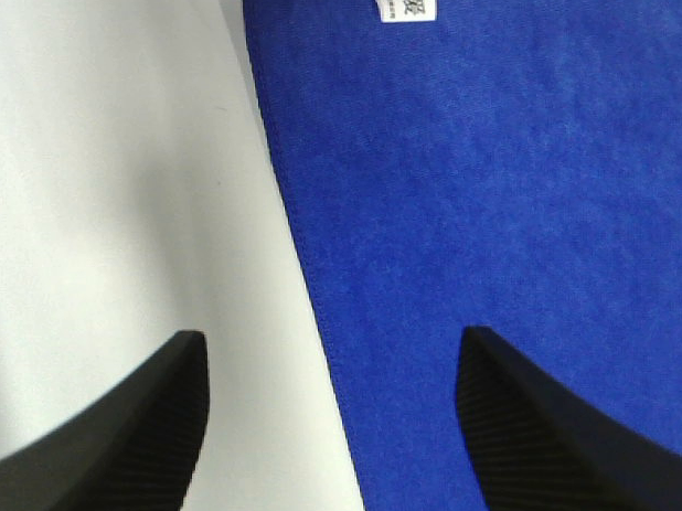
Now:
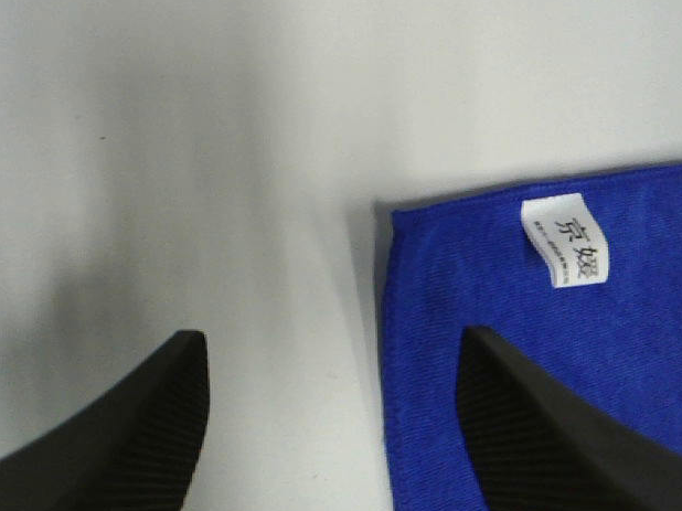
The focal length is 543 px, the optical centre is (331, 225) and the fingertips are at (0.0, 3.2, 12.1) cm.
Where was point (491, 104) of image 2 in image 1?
out of view
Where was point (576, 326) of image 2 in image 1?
[426, 68]
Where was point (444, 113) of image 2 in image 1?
out of view
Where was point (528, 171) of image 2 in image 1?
out of view
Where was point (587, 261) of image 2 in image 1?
[413, 0]
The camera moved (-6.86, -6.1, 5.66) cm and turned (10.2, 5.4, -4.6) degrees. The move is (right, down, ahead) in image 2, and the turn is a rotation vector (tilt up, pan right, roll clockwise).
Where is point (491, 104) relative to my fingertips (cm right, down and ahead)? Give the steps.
Match in image 1: out of view, so can't triangulate
Depth ~ 19.2 cm
Right of the camera = (x - centre x) * depth / focal length = (491 - 331) * 19.2 / 543 = 5.7 cm
Down from the camera = (y - centre y) * depth / focal length = (104 - 225) * 19.2 / 543 = -4.3 cm
Offset = (right, down, depth) - fingertips = (5.7, -4.3, 19.2) - (0.0, 3.2, 12.1) = (5.7, -7.5, 7.1) cm
Would closing now pinch that exact spot? no
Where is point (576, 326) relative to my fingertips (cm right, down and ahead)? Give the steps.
Match in image 1: (426, 68)
Lens distortion: small
With the camera's turn undone = (426, 68) rotated by (-10.2, -5.4, 4.6) degrees = (380, 176)
Shift in x = 380 - 576 = -196 px
Pixels from centre = 380 - 331 = 49 px
Depth = (focal length * move right - pixels from centre * move ahead) / shift = (543 * (-6.86) - 49 * 5.66) / (-196) = (-3724.98 - 277.34) / (-196) = -4002.32 / (-196) = 20.4 cm
Right of the camera = (x - centre x) * depth / focal length = (576 - 331) * 20.4 / 543 = 9.2 cm
Down from the camera = (y - centre y) * depth / focal length = (326 - 225) * 20.4 / 543 = 3.8 cm
Offset = (right, down, depth) - fingertips = (9.2, 3.8, 20.4) - (0.0, 3.2, 12.1) = (9.2, 0.6, 8.3) cm
Would closing now pinch that exact spot? no
